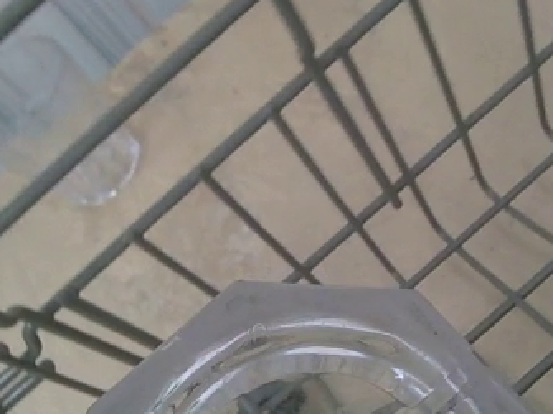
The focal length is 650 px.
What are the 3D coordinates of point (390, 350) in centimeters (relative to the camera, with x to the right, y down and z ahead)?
(1.6, 2.0, 9.0)

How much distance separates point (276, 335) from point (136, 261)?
1.115 feet

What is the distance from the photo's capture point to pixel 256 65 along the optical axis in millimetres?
464

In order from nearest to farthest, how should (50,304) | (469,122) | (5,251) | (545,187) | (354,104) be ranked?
1. (50,304)
2. (469,122)
3. (545,187)
4. (354,104)
5. (5,251)

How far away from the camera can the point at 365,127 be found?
15.52 inches

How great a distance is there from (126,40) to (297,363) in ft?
1.796

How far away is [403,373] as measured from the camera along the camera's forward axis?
0.290 ft

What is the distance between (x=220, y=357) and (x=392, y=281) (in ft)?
0.831

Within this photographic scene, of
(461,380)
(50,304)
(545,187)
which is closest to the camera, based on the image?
(461,380)

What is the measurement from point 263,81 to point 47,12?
0.701ft

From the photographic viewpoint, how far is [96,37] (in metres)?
0.580

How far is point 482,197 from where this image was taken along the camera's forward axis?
0.339 m

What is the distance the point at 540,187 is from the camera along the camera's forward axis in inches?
12.86

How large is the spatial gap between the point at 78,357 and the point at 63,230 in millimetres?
102

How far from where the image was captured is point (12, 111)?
1.467ft

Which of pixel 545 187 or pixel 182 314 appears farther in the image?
pixel 182 314

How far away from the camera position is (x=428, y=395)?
0.284 ft

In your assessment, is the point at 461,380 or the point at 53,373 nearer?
the point at 461,380

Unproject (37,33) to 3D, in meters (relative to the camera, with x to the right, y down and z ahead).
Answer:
(-0.196, -0.142, 0.552)

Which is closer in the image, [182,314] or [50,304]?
[50,304]

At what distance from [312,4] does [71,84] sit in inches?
7.05

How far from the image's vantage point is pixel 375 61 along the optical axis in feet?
1.369

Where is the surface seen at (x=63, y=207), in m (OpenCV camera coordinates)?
(-0.153, 0.001, 0.479)
